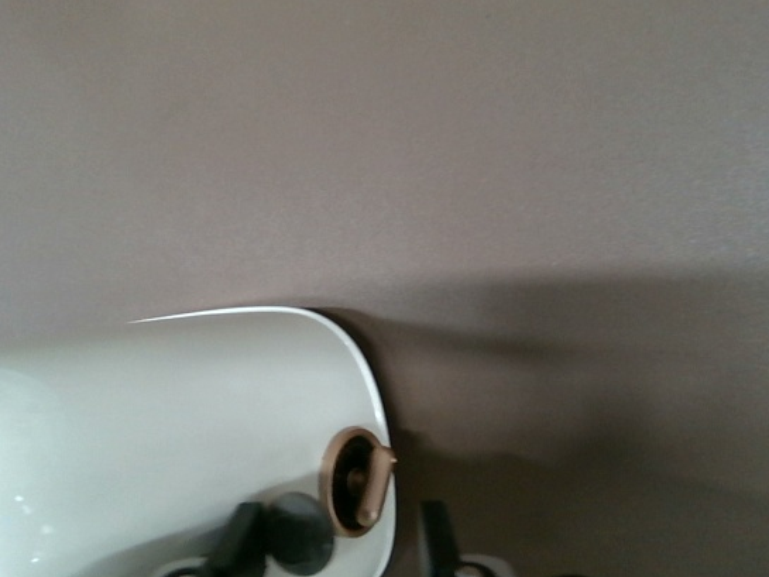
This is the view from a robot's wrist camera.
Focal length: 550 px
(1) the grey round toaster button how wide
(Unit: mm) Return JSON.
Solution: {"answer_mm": 19}
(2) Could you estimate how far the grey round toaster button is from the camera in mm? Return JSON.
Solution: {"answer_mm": 153}
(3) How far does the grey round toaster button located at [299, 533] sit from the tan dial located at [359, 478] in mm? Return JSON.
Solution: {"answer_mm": 47}
